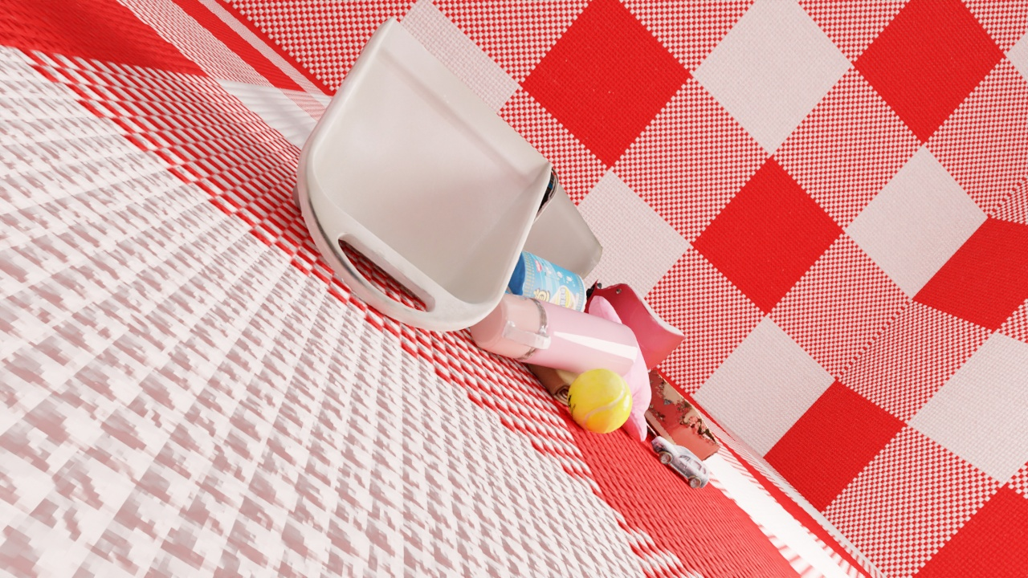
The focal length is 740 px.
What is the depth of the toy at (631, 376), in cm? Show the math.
Edge pixels: (598, 296), (644, 441)
Physical span ≈ 20.1 cm
Span in the image = √((644 - 598)² + (441 - 296)²) = 152 px
Depth = focal length × physical span / span in the image = 740 × 20.1 / 152 = 97.9 cm
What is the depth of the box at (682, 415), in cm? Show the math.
Edge pixels: (649, 381), (720, 447)
Physical span ≈ 14.5 cm
Span in the image = √((720 - 649)² + (447 - 381)²) = 97 px
Depth = focal length × physical span / span in the image = 740 × 14.5 / 97 = 110.6 cm
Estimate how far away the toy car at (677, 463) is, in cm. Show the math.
Edge pixels: (653, 438), (707, 482)
Physical span ≈ 9.2 cm
Span in the image = √((707 - 653)² + (482 - 438)²) = 70 px
Depth = focal length × physical span / span in the image = 740 × 9.2 / 70 = 97.3 cm
